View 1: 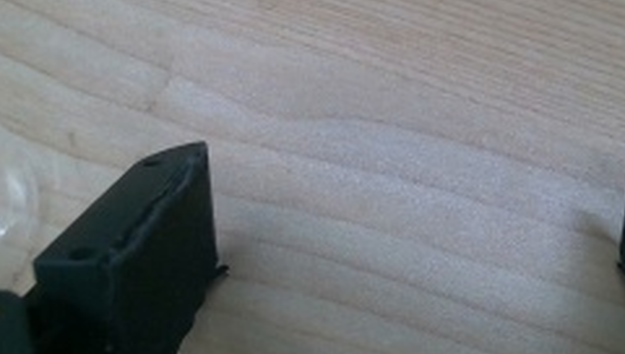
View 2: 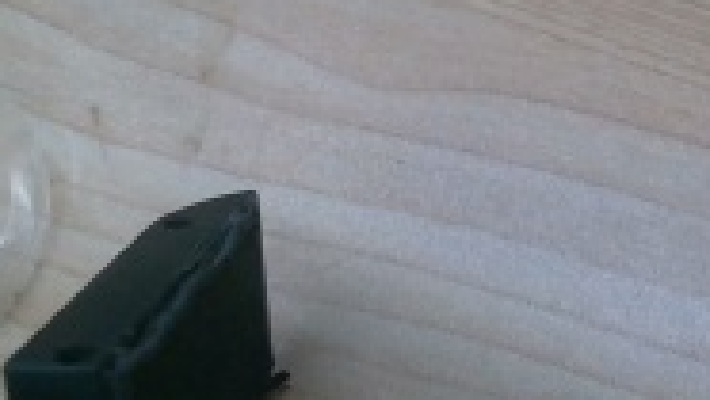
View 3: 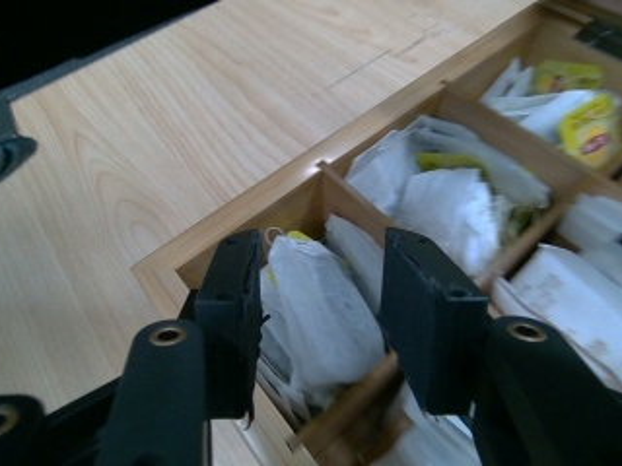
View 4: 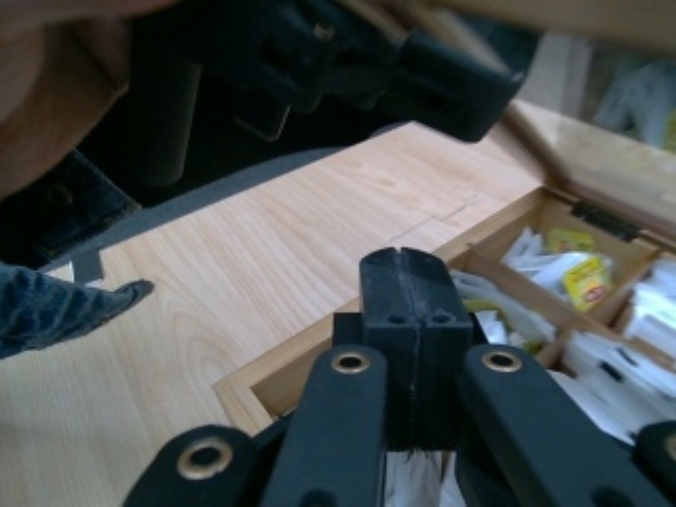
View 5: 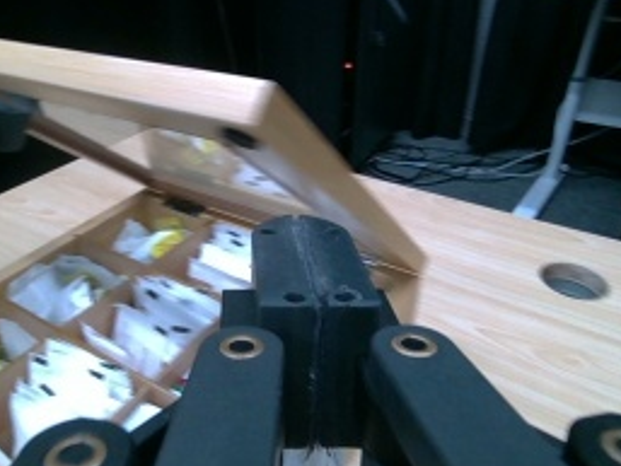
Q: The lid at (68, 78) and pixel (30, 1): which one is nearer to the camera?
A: lid at (68, 78)
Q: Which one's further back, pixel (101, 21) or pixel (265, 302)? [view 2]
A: pixel (101, 21)
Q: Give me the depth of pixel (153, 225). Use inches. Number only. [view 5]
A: 15.6
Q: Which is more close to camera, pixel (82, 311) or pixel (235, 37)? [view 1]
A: pixel (82, 311)
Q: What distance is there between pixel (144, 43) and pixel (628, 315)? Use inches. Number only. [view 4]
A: 9.2
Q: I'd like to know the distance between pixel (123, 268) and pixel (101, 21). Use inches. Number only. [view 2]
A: 2.9
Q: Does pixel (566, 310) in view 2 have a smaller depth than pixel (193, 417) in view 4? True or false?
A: True
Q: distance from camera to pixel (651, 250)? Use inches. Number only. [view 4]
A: 9.2
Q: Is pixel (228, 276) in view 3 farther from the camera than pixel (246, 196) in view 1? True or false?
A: False
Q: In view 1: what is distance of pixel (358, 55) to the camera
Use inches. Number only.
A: 4.9
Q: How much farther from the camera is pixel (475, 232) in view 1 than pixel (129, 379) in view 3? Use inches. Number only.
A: 1.9
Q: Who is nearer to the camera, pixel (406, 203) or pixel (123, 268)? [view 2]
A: pixel (123, 268)
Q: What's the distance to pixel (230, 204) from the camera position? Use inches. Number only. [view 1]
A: 4.4
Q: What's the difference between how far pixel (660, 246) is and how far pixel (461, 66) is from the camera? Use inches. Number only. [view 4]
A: 4.0
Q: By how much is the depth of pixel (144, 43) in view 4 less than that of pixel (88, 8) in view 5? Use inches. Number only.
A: 42.9
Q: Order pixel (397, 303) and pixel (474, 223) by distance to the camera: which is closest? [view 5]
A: pixel (397, 303)
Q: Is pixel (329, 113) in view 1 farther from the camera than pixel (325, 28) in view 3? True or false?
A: False
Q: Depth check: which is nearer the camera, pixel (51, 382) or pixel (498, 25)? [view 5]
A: pixel (51, 382)
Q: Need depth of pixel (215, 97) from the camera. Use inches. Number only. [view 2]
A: 5.1
